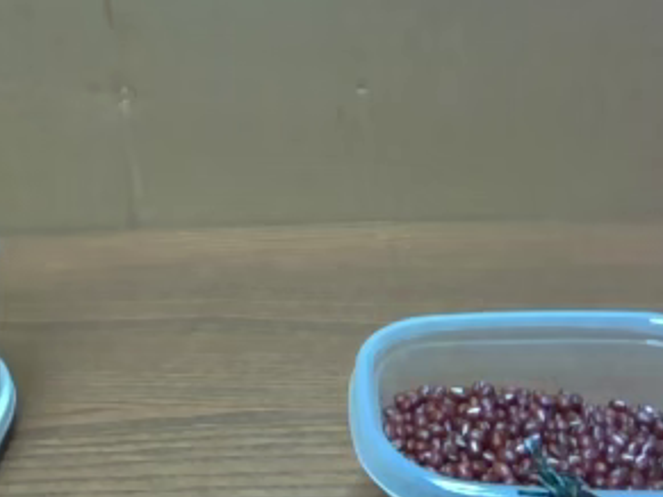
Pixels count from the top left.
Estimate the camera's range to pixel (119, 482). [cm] approximately 35.1 cm
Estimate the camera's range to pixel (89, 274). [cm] approximately 55.3 cm
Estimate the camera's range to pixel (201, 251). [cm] approximately 58.4 cm
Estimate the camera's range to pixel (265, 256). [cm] approximately 57.8 cm
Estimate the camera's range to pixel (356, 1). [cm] approximately 56.2 cm
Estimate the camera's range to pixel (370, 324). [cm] approximately 48.6 cm
